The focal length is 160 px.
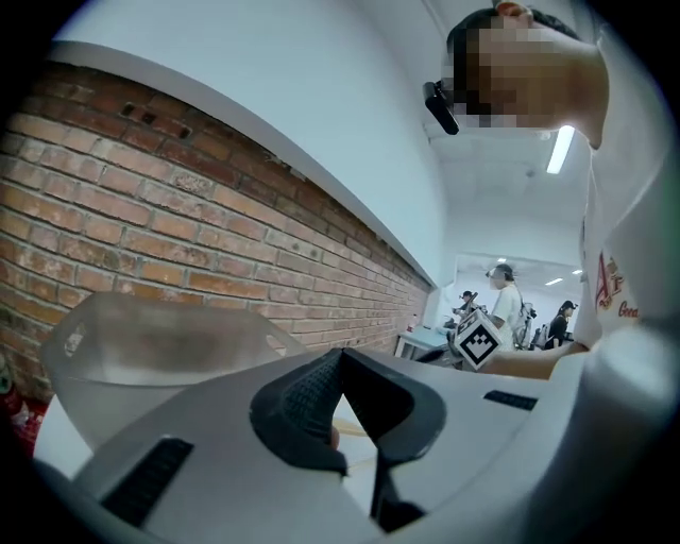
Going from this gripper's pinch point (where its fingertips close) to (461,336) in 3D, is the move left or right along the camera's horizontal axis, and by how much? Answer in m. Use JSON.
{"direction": "right", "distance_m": 0.199}

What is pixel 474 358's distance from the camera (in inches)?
7.96

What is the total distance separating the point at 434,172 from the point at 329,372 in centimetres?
208.6

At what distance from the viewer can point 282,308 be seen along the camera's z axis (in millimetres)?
542

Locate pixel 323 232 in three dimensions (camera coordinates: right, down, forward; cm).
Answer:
(-6.4, -15.7, 63.8)

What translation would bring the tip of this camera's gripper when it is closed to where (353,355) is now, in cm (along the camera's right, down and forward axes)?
(0.1, 0.1, -1.4)

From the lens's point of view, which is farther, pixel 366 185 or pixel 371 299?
pixel 371 299

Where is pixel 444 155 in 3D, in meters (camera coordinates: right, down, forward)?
(1.397, -1.536, 1.636)

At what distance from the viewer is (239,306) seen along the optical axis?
429 mm

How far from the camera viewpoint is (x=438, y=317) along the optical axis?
234.2cm

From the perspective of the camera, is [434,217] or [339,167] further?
[434,217]

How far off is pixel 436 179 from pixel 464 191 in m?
1.16

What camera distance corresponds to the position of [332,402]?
88 millimetres

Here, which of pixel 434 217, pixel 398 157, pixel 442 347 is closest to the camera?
pixel 442 347

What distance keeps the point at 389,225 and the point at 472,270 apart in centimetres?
409.2

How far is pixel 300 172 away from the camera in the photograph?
0.51 m

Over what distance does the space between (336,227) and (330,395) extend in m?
0.66

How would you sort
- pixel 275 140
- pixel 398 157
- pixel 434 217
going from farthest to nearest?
pixel 434 217, pixel 398 157, pixel 275 140

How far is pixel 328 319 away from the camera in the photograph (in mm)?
731

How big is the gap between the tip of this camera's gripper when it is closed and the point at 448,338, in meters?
0.29

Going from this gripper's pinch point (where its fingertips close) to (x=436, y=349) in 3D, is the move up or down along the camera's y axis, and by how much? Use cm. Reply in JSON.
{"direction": "down", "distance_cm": 12.3}

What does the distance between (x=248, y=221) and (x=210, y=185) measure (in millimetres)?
143

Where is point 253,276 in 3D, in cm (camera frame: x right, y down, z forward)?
(-26.0, 1.8, 45.3)

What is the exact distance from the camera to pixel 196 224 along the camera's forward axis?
316 millimetres

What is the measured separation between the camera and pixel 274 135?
1.033ft

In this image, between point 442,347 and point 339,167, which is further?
point 339,167

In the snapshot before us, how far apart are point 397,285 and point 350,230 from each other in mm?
781
